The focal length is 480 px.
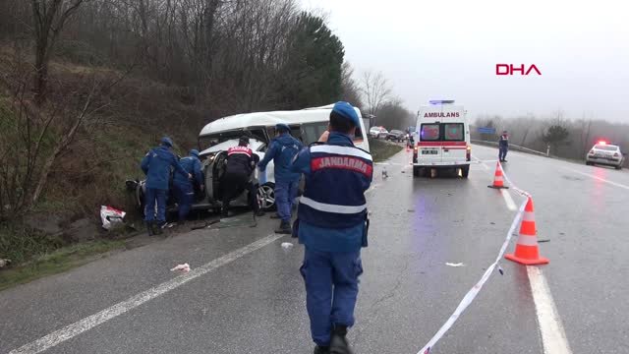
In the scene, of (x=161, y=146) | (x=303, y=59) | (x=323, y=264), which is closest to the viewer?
(x=323, y=264)

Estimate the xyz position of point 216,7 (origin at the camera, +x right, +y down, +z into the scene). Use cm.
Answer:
(-376, -652, 1861)

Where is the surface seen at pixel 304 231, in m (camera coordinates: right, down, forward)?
(-0.07, 0.40, 3.51)

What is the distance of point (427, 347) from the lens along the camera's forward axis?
141 inches

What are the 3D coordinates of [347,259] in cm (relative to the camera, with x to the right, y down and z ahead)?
(23, 58, 342)

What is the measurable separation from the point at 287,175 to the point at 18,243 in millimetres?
4182

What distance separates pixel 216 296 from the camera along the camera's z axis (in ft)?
16.1

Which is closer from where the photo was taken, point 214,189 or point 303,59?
point 214,189

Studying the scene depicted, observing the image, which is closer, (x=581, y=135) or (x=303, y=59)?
(x=303, y=59)

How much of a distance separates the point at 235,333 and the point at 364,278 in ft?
6.13

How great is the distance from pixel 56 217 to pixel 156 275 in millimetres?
3719

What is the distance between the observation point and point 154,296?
4.94 metres

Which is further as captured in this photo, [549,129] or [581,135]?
[581,135]

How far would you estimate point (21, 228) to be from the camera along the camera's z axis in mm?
7395

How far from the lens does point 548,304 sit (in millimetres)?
4562

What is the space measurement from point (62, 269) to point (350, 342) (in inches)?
166

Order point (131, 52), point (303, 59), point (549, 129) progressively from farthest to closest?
point (549, 129) > point (303, 59) > point (131, 52)

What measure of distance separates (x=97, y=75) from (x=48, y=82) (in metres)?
2.15

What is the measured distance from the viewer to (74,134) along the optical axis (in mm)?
8578

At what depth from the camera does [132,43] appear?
17.7 metres

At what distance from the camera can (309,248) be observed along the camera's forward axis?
136 inches

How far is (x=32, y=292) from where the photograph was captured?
5227mm

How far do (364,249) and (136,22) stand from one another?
15.0 m
